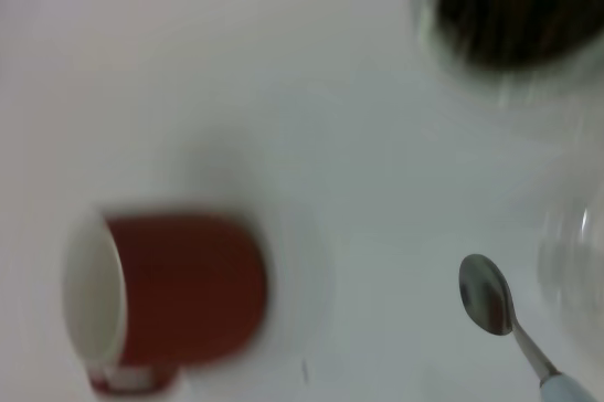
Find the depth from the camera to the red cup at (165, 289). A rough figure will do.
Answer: roughly 33 cm
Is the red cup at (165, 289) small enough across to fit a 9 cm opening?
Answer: nope
